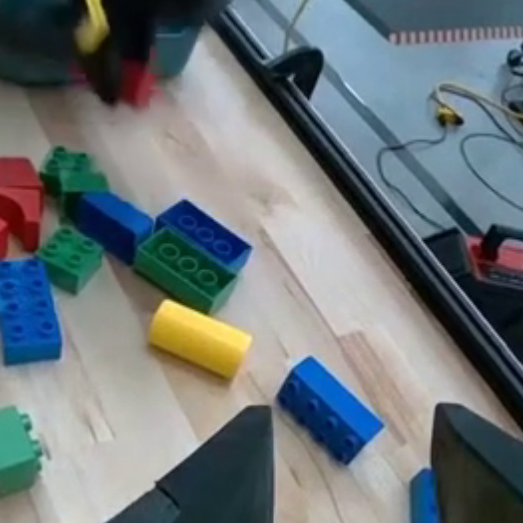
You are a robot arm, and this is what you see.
### Suppose the blue block at <314, 398> slid a tiny bit right within the picture. Would its on-screen distance from the yellow cylinder at <212, 344> grow?
yes

### If a bug swapped left and right in a detector, which object would it wrongly call the left one, the yellow cylinder at <212, 344> or the blue block at <314, 398>?
the blue block

